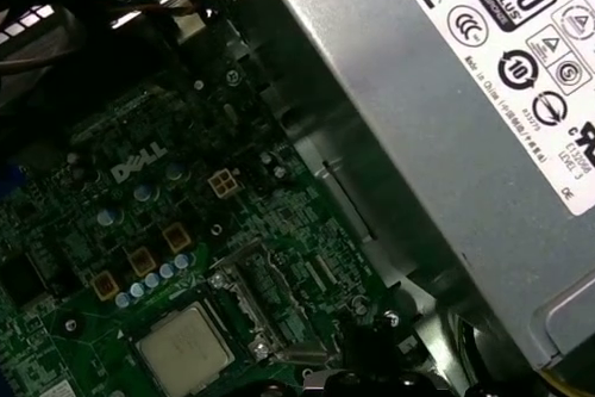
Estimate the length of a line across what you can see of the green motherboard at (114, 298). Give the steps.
True size ≈ 15.9 cm
Endpoints: (1, 369), (313, 176)
Apparent size = √((313 - 1)² + (369 - 176)²) = 367 px
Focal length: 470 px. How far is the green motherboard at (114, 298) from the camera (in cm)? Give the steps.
Distance from the camera = focal length · true size / apparent size = 470 · 15.9 / 367 = 20.4 cm
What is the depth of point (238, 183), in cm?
21.3
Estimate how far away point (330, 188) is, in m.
0.222
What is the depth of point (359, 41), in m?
0.079
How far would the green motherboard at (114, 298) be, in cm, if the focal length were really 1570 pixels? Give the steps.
Distance from the camera = focal length · true size / apparent size = 1570 · 15.9 / 367 = 68.0 cm
